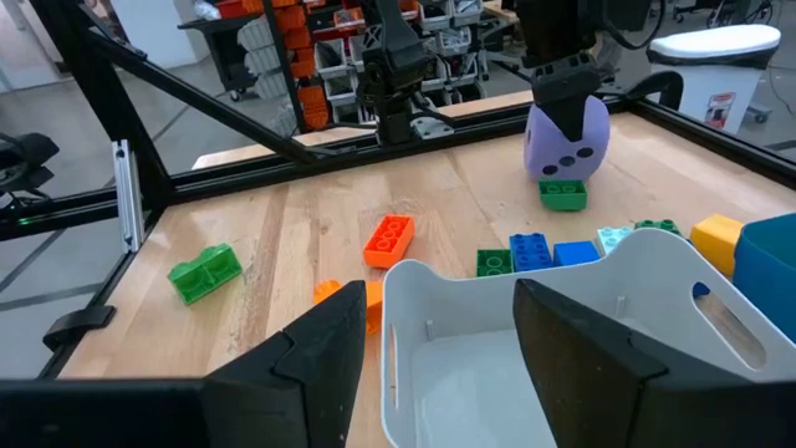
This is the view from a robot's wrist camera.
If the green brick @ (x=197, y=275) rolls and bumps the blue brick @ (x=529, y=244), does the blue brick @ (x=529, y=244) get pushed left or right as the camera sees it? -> Right.
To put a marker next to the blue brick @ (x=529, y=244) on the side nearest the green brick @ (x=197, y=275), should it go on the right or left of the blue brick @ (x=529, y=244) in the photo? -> Left.
